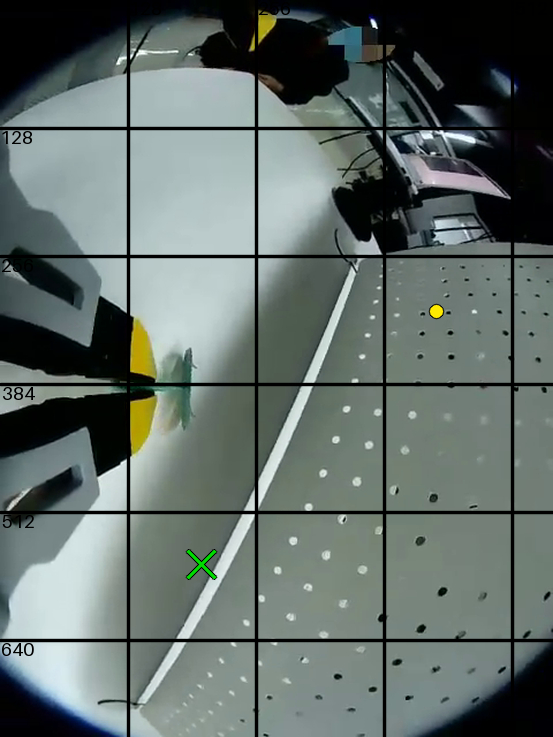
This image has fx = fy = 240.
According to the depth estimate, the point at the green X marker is 5.6in from the camera.
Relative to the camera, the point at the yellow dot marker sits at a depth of 6.9in.
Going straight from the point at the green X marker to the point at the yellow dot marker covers 11.3in.
